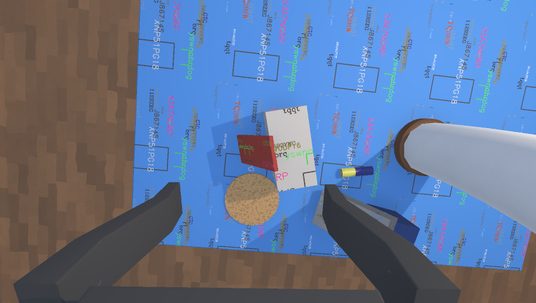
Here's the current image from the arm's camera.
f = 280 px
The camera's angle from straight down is 9°.
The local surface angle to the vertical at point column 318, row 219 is 43°.
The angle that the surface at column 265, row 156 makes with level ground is 65°.
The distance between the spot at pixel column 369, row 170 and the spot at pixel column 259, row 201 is 18 centimeters.
